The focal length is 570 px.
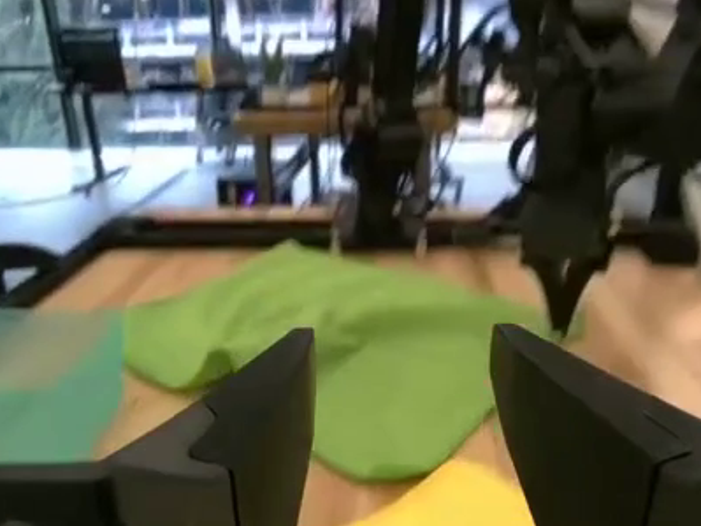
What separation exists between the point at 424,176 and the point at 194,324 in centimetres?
34.6

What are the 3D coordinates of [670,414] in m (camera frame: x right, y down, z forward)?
(0.039, 0.018, 0.069)

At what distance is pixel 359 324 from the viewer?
1.690 ft

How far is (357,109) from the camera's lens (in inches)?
26.71

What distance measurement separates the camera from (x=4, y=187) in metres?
3.946

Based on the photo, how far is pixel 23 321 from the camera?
0.435 m

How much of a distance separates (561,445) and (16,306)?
0.601 metres

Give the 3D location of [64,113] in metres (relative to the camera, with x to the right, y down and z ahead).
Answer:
(-2.096, -1.093, 4.107)

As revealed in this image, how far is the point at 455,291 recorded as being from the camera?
595mm

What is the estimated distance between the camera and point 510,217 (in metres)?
0.723

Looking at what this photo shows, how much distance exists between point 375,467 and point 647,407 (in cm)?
30.9

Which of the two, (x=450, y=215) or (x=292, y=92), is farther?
(x=292, y=92)

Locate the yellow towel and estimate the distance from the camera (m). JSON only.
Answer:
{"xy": [457, 511], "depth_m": 0.323}

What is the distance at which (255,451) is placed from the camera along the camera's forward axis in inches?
2.49

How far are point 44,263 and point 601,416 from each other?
0.674 meters

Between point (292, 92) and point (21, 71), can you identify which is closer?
point (292, 92)

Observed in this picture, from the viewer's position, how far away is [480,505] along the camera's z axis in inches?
12.84

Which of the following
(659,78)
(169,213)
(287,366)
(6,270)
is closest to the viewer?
(287,366)
